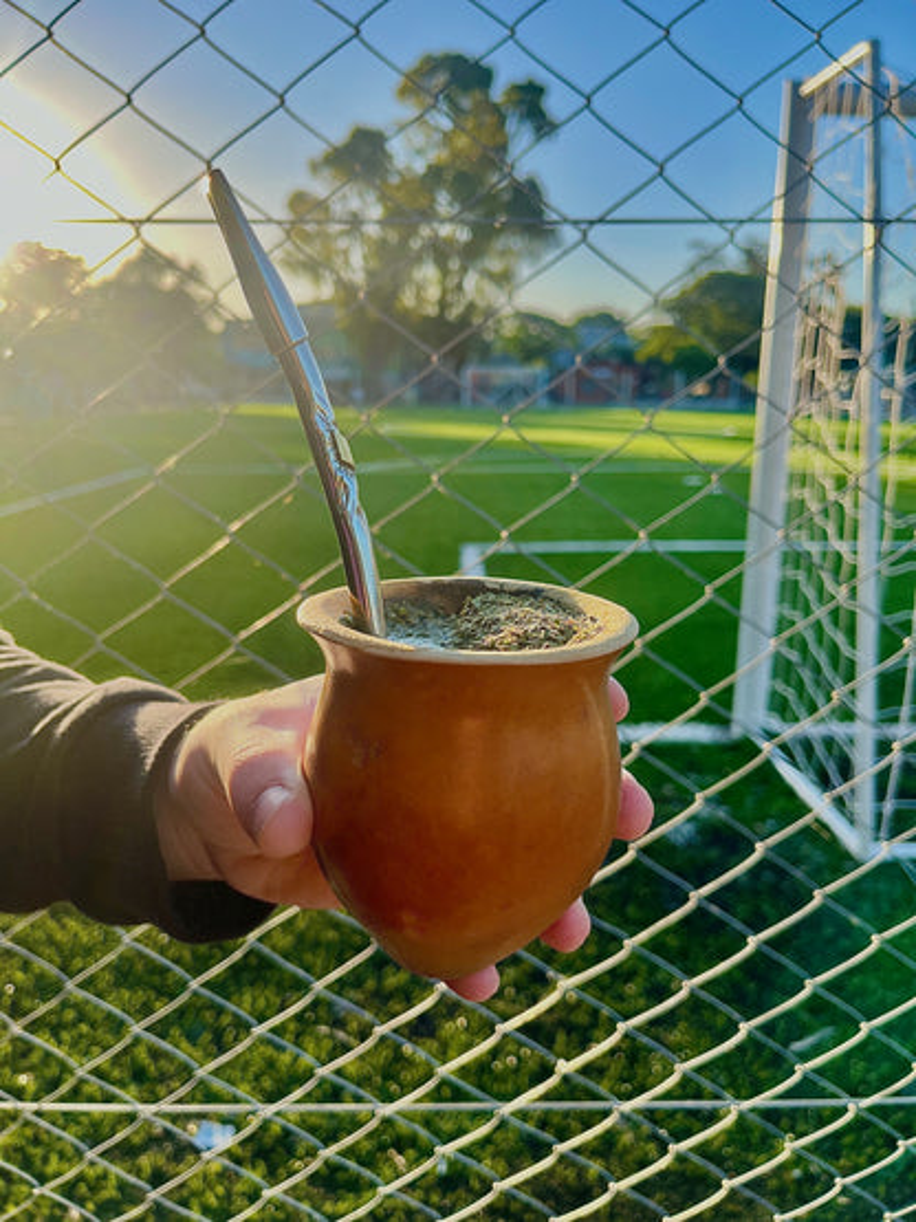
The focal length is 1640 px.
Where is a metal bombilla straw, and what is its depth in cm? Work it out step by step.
Position in the image: (307, 399)
Endpoints: (219, 170), (382, 633)
Size in the image = sqrt((382 - 219)**2 + (633 - 170)**2) = 491 px
Physical size ~ 12.0 cm
Distance = focal length * physical size / size in the image = 1640 * 12.0 / 491 = 40.1 cm
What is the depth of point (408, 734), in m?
0.398
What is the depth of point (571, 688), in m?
0.400
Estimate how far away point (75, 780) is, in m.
0.528
